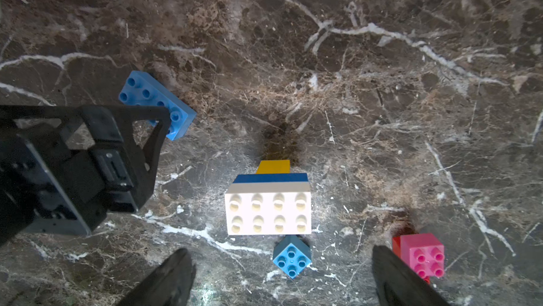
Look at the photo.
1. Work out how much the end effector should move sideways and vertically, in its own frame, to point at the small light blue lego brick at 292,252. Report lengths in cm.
1.0 to the right; 11.1 down
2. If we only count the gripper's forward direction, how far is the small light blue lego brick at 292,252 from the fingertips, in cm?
8.6
